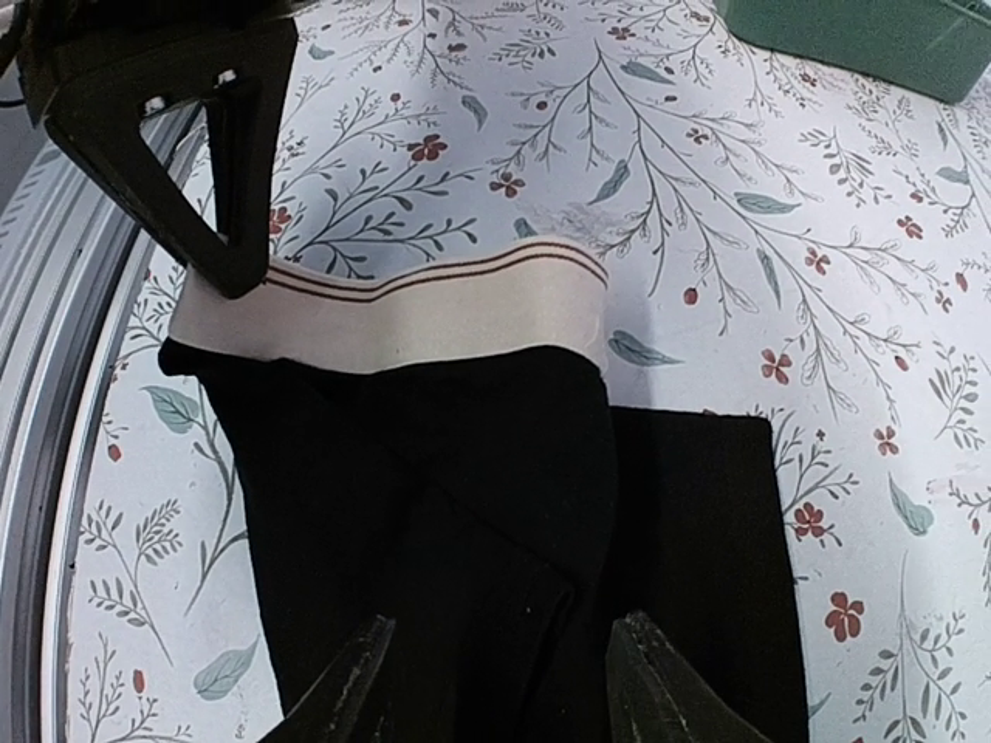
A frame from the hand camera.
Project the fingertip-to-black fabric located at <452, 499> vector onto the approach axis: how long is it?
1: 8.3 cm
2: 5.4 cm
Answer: 2
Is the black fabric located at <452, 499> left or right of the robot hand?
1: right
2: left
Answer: 2
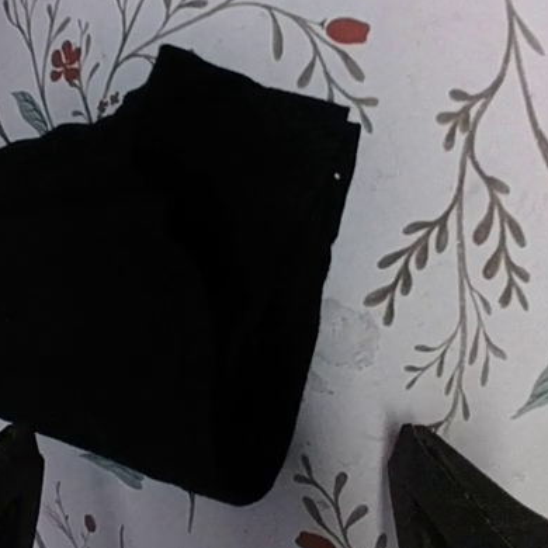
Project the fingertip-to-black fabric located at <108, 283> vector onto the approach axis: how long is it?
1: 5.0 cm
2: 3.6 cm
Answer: 1
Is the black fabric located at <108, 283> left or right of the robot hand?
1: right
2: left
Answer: 2
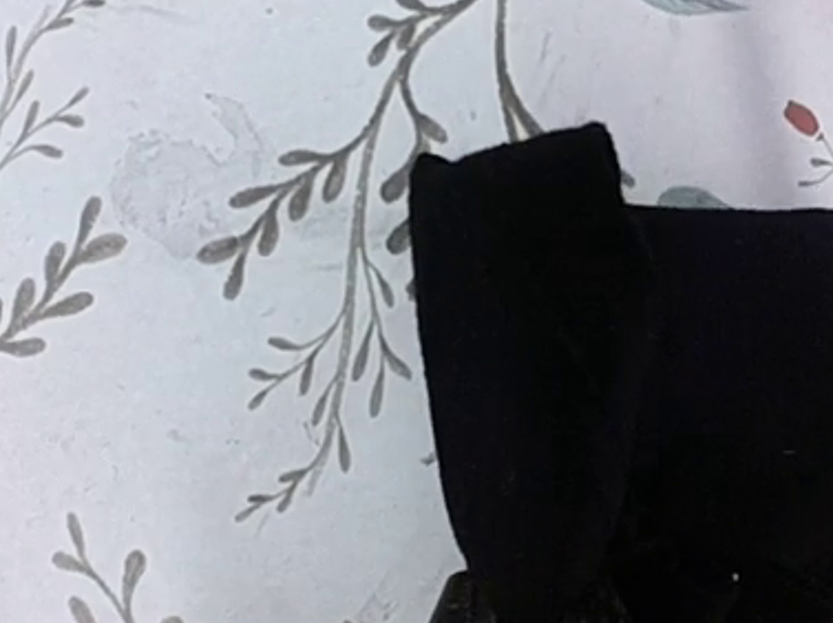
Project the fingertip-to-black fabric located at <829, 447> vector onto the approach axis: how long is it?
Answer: 2.3 cm.
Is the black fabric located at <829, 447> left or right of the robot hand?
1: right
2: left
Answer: 1
